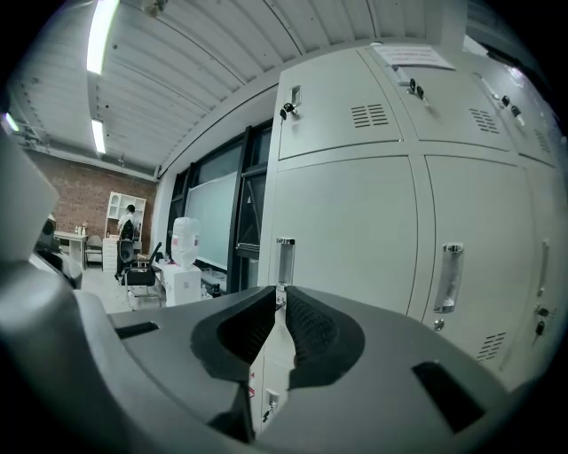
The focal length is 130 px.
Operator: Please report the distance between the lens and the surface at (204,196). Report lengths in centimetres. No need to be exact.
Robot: 204 cm
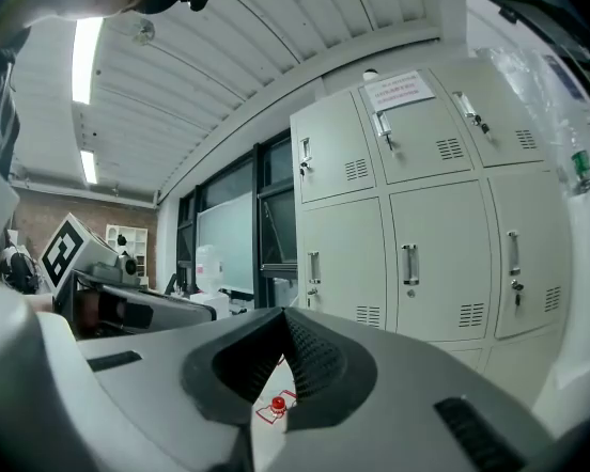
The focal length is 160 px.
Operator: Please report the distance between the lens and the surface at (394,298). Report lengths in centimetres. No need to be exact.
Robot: 40 cm
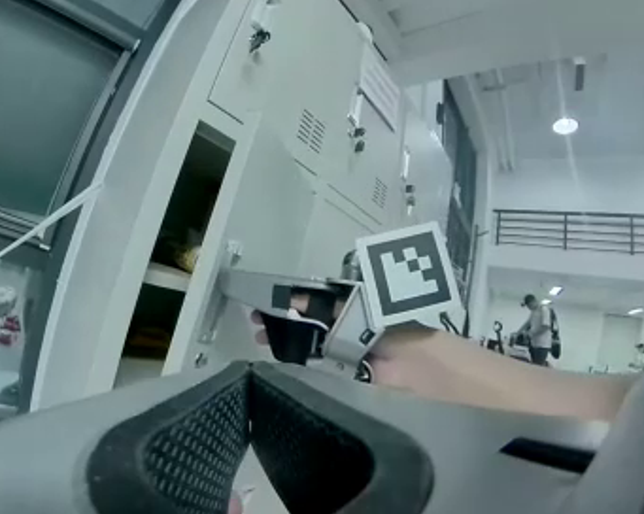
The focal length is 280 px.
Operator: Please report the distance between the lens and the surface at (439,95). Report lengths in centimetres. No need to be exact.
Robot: 267 cm
